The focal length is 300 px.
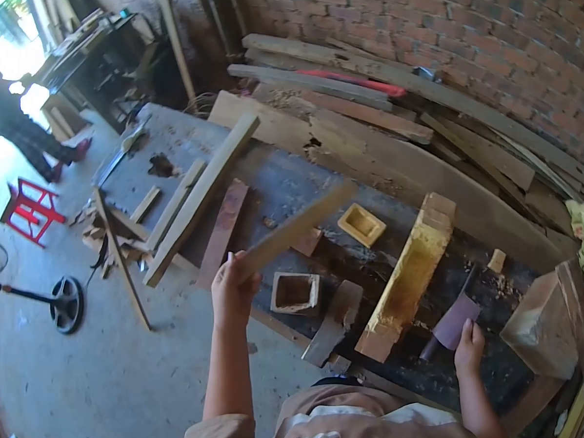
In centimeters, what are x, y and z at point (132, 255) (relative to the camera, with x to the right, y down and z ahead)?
(-91.6, 19.8, 153.9)

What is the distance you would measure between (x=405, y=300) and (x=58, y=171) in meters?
2.71

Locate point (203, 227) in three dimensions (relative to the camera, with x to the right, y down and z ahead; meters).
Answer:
(-0.233, 0.022, 0.768)

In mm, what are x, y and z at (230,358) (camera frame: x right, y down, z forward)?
(-93, 204, 403)

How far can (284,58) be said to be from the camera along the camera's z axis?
137.1 cm

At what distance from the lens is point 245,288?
471mm

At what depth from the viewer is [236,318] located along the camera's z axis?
0.44 m

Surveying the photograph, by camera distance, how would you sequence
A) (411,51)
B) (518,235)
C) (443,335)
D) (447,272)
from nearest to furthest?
(443,335) → (447,272) → (518,235) → (411,51)

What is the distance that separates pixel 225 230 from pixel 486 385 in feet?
2.46

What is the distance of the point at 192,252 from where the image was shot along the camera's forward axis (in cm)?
76.3

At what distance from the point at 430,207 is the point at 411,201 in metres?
0.43

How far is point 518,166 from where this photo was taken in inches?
42.63

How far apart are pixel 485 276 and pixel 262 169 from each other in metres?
0.64

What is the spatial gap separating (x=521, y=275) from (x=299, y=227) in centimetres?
57.3

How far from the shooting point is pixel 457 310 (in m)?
0.51

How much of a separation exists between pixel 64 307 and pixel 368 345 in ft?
6.29

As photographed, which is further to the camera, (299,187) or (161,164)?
(161,164)

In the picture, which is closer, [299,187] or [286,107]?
[299,187]

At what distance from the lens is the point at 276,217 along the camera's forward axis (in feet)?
2.49

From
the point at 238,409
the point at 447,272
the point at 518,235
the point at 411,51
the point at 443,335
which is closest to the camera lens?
the point at 238,409

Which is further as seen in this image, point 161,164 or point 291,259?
point 161,164

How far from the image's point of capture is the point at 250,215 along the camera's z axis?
0.78 meters

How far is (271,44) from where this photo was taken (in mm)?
1323
